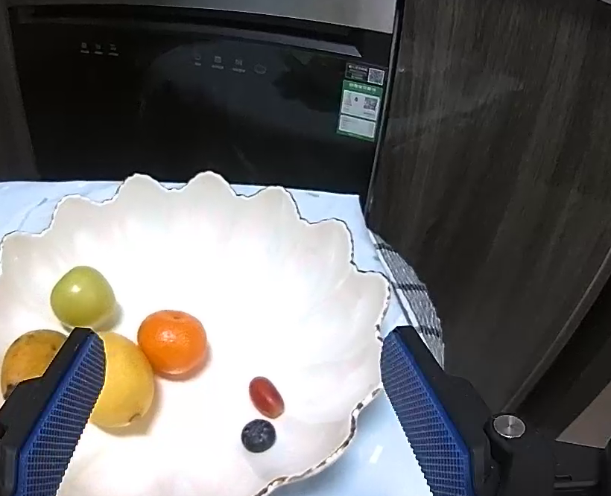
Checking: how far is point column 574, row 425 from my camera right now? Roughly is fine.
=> around 50 cm
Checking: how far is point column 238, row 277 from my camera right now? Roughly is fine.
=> around 37 cm
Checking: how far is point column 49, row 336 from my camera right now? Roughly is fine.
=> around 26 cm
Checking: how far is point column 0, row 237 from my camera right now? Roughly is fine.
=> around 38 cm
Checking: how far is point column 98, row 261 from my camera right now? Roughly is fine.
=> around 35 cm
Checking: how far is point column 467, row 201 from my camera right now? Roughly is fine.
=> around 51 cm
